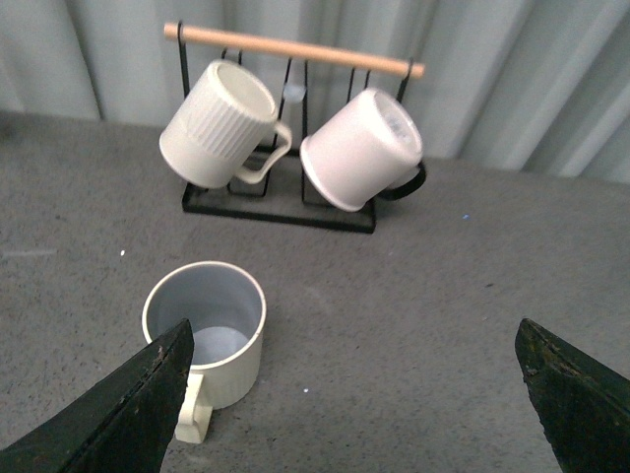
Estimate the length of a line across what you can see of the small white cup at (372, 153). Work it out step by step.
Physical size: about 11.7 cm
Endpoints: (322, 196), (412, 120)
Apparent size = sqrt((412 - 322)^2 + (196 - 120)^2) = 118 px
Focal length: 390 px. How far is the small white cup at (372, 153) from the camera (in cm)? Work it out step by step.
Depth = focal length * physical size / apparent size = 390 * 11.7 / 118 = 38.7 cm
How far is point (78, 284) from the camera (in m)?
0.37
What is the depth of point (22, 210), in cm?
42.0
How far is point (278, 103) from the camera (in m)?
0.42
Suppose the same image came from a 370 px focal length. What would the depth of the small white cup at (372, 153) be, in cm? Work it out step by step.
Depth = focal length * physical size / apparent size = 370 * 11.7 / 118 = 36.7 cm
